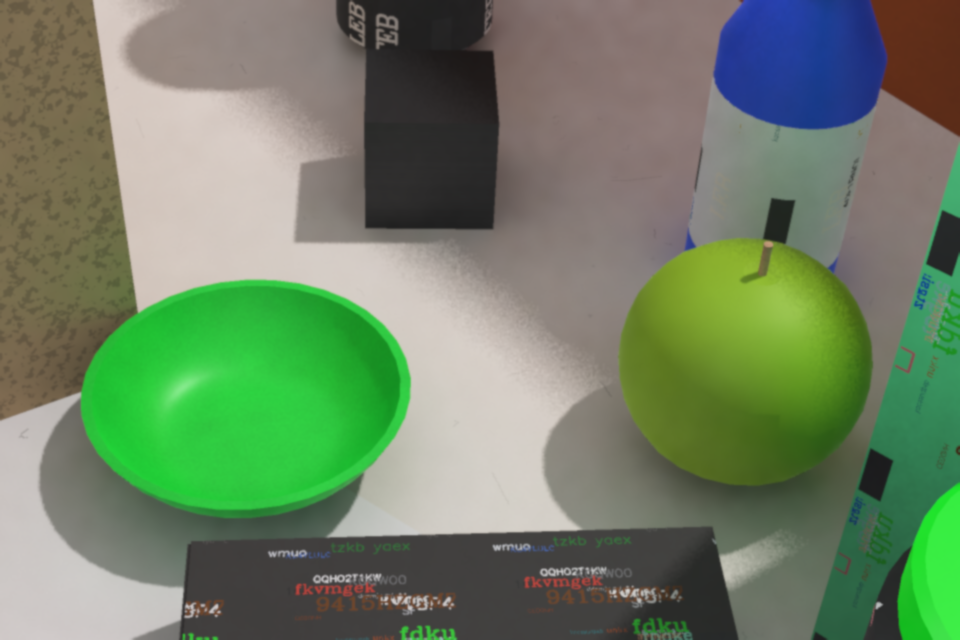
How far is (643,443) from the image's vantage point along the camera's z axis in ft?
1.52

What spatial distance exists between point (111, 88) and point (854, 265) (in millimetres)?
281

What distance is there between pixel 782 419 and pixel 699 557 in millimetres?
46

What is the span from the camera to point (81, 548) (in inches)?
16.71

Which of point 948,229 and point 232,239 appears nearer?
point 948,229

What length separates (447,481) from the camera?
0.45 meters

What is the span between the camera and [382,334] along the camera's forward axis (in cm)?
45.7

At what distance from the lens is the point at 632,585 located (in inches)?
15.17

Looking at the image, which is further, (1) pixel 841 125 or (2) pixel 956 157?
(1) pixel 841 125

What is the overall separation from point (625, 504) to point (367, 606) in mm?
98

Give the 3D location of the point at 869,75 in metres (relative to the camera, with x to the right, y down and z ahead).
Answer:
(0.113, -0.071, 0.454)

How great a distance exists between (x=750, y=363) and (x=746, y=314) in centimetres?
1.3

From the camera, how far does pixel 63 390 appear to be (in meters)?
0.47

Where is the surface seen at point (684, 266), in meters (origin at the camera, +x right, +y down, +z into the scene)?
(0.056, -0.015, 0.431)

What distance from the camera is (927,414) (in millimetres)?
345

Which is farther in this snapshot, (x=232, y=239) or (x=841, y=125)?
(x=232, y=239)

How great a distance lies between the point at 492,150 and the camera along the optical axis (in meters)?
0.51
